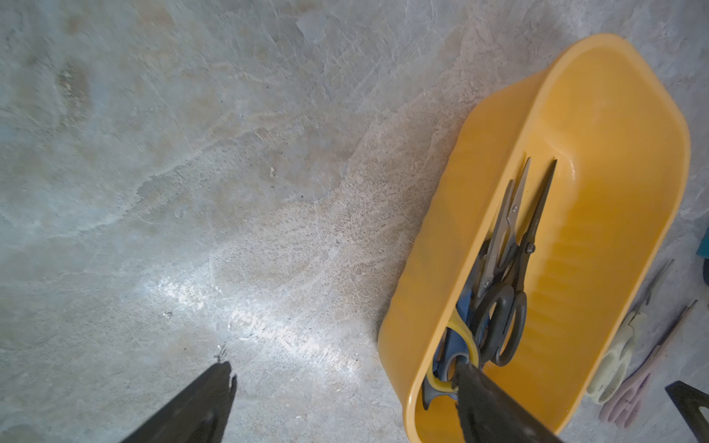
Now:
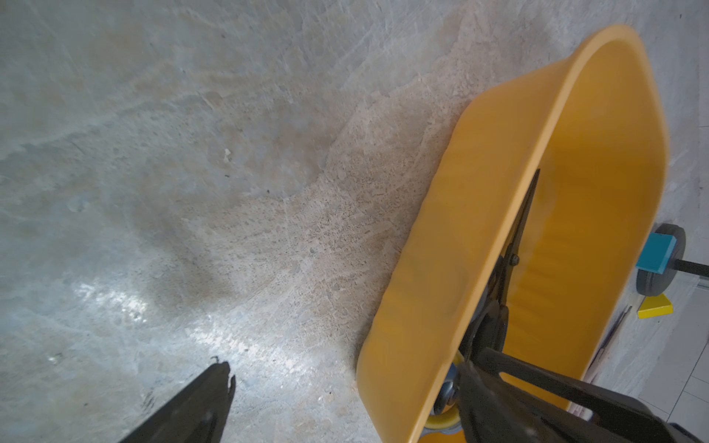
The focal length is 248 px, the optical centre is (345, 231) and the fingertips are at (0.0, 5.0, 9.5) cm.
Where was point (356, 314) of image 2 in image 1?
[377, 294]
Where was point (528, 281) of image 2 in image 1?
[550, 269]
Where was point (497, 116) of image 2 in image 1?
[490, 121]
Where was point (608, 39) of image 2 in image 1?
[586, 48]
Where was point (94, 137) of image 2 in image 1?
[189, 167]
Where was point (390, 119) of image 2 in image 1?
[399, 130]
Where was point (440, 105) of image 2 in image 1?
[446, 112]
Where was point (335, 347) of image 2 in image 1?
[359, 321]
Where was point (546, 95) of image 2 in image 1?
[524, 104]
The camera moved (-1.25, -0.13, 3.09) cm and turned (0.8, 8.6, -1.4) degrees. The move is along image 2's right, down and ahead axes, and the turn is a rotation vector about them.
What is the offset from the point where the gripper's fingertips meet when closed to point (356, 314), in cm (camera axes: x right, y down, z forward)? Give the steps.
Match in image 1: (377, 294)
Lens distortion: small
Corrected for the turn = (377, 294) rotated by (-0.8, -8.6, 1.4) degrees = (338, 298)
Disparity in x = 338 - 356 = -18 px
Pixels from centre = 338 - 345 = -7 px
Depth = (focal length * move right - pixels from centre * move ahead) / disparity = (248 * (-1.25) - (-7) * 3.09) / (-18) = (-310 - (-21.63)) / (-18) = -288.37 / (-18) = 16.0 cm
Right of the camera ≈ 0.8 cm
Down from the camera ≈ 5.0 cm
From the fingertips = (right, down, depth) - fingertips = (0.8, 5.0, 16.0) - (0.0, 5.0, 9.5) = (0.8, 0.0, 6.5) cm
Between the fingers? no
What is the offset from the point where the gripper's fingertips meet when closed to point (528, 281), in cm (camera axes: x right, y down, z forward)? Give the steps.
Match in image 1: (550, 269)
Lens distortion: small
Corrected for the turn = (550, 269) rotated by (-0.8, -8.6, 1.4) degrees = (493, 273)
Disparity in x = 493 - 528 = -35 px
Pixels from centre = 493 - 345 = 148 px
Depth = (focal length * move right - pixels from centre * move ahead) / disparity = (248 * (-1.25) - 148 * 3.09) / (-35) = (-310 - 457.32) / (-35) = -767.32 / (-35) = 21.9 cm
Right of the camera ≈ 16.2 cm
Down from the camera ≈ 4.0 cm
From the fingertips = (right, down, depth) - fingertips = (16.2, 4.0, 21.9) - (0.0, 5.0, 9.5) = (16.2, -1.0, 12.4) cm
Between the fingers? no
